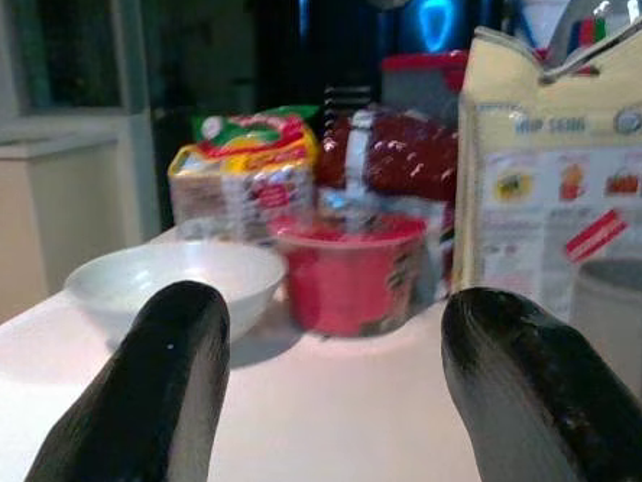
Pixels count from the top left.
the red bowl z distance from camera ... 438 millimeters
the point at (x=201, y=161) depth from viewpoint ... 588 millimeters
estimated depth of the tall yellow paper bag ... 404 millimeters
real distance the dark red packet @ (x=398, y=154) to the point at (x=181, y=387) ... 469 millimeters
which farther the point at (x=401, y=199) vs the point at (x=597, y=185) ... the point at (x=401, y=199)
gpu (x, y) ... not in frame
